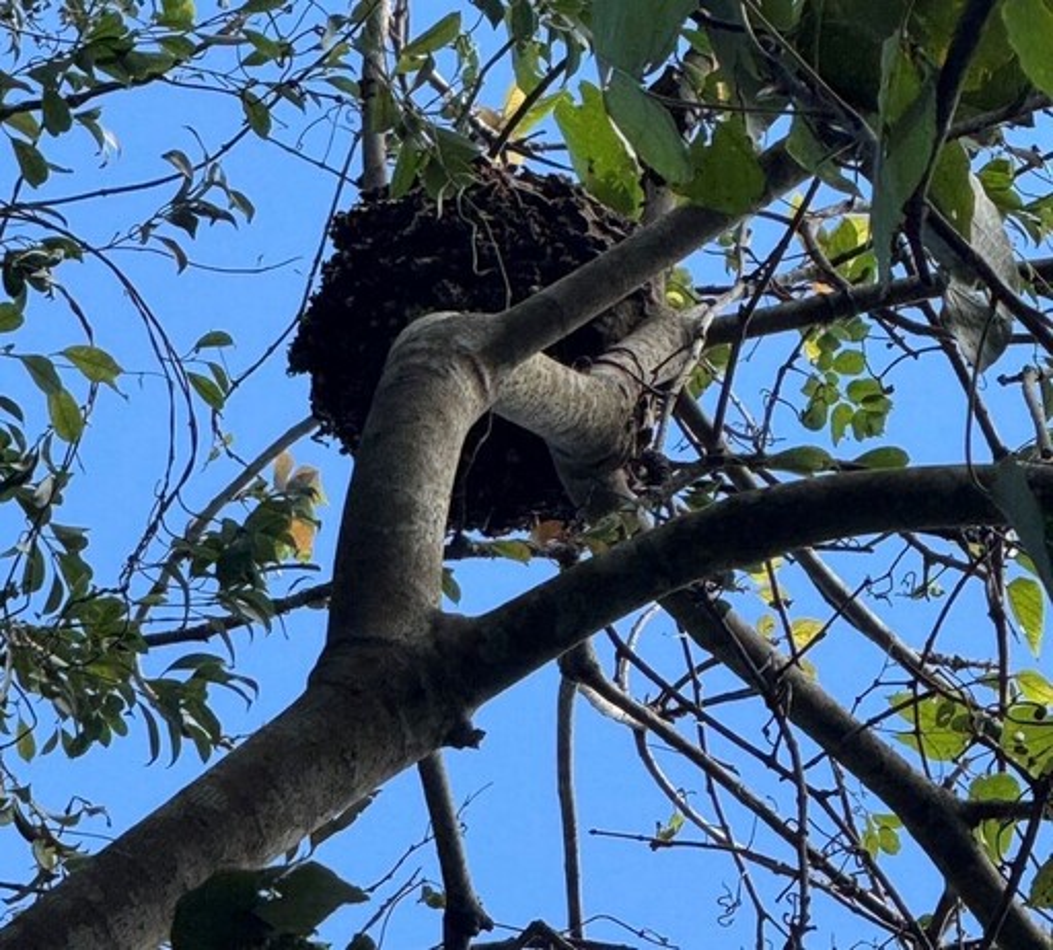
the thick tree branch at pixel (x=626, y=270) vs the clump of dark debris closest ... The thick tree branch.
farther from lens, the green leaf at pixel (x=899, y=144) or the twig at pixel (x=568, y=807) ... The twig.
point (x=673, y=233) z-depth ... 256 centimeters.
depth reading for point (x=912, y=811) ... 253 centimeters.
